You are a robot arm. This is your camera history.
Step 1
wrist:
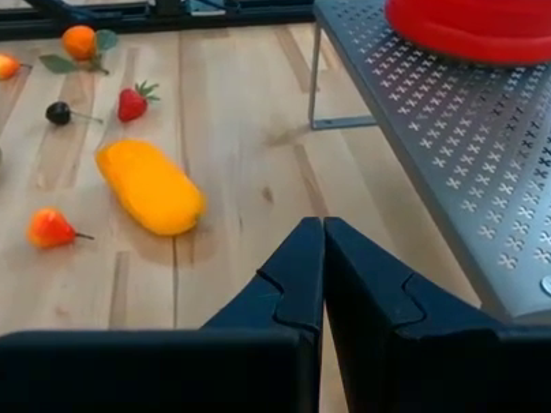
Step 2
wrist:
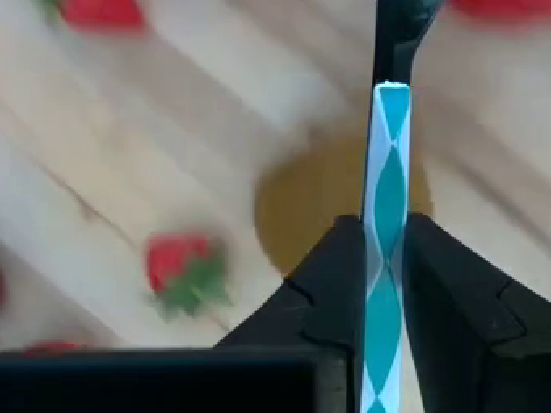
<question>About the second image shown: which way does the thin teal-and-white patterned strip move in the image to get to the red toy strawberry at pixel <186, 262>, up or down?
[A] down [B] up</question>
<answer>[A]</answer>
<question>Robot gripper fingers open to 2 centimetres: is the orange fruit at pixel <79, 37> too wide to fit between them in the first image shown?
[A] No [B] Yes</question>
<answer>[B]</answer>
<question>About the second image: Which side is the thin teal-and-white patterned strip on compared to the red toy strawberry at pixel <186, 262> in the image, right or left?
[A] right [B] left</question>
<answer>[A]</answer>
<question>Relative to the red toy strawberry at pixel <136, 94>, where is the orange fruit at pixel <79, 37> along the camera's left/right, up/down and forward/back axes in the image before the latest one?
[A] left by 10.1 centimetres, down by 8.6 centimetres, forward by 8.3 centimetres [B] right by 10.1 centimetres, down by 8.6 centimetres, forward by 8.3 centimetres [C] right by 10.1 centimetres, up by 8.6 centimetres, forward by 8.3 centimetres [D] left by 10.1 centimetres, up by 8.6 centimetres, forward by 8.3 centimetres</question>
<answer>[D]</answer>
